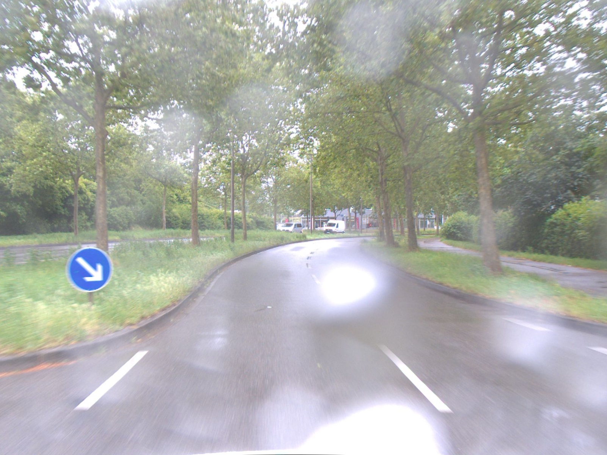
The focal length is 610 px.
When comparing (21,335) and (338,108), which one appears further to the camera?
(338,108)

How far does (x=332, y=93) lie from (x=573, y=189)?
1933 centimetres

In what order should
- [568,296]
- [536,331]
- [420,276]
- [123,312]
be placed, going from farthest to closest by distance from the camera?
[420,276], [568,296], [536,331], [123,312]

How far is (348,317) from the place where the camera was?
10.7 m

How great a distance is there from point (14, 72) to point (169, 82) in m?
4.70

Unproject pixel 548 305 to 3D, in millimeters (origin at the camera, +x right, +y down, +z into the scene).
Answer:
(4588, 1397, 11610)

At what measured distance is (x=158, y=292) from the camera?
420 inches

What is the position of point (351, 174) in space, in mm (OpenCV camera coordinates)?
(4257, -4498, 55067)

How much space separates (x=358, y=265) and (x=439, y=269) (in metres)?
6.47

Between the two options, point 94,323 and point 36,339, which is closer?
point 36,339

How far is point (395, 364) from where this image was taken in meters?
7.05

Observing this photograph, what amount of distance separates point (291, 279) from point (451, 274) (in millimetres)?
4527

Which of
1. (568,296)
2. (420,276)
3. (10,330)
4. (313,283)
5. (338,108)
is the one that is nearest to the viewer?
(10,330)

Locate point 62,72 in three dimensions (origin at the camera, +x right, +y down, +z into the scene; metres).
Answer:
(-7.59, -4.65, 19.11)

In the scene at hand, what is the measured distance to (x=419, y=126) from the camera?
34.9 metres

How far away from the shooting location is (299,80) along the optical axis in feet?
56.6

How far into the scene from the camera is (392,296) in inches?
562

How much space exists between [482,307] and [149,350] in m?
7.94

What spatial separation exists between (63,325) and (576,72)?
47.3ft

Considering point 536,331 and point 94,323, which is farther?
point 536,331

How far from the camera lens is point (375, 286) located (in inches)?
651

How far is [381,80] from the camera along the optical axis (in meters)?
17.7

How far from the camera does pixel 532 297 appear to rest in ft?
42.9
